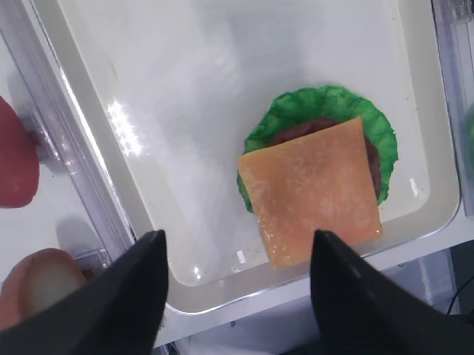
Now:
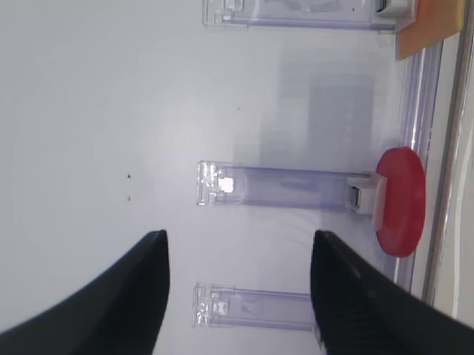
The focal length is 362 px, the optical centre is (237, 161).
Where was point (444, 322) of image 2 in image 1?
on the gripper
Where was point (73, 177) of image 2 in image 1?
out of view
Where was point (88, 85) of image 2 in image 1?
out of view
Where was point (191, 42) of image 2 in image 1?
out of view
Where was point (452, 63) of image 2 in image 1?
out of view
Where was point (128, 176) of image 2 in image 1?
out of view
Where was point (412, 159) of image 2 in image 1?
out of view
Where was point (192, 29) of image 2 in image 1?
out of view
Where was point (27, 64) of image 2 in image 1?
out of view
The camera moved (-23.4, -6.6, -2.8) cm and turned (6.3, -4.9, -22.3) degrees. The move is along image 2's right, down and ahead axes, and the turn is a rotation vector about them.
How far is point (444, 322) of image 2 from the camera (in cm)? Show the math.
In image 1: it moves with the camera, so can't triangulate
Depth ≈ 6.8 cm
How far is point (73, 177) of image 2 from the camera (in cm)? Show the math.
In image 1: out of view, so can't triangulate
Depth ≈ 32.3 cm
